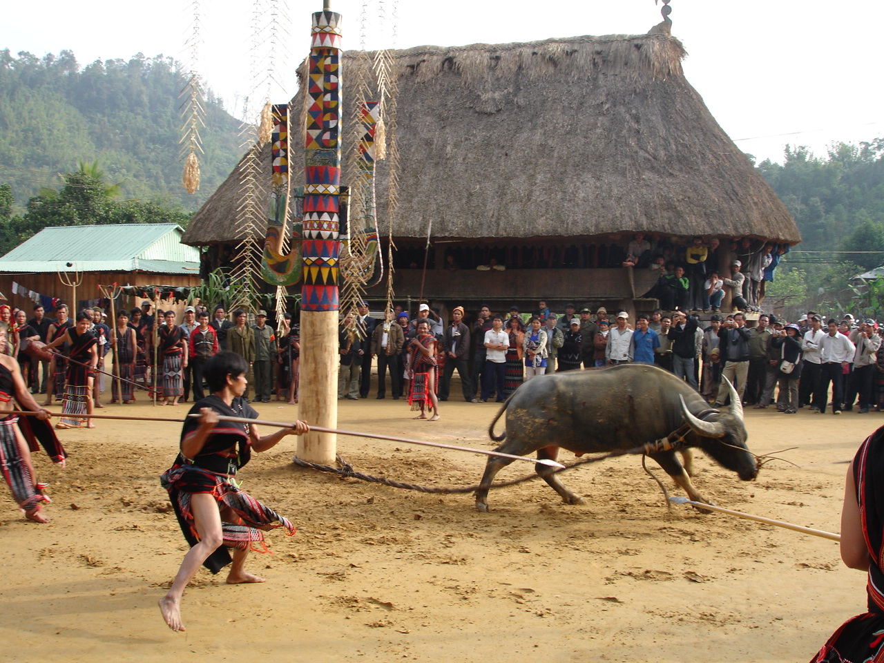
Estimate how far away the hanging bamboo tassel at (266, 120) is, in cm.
549.2
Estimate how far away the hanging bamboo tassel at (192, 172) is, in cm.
525.4
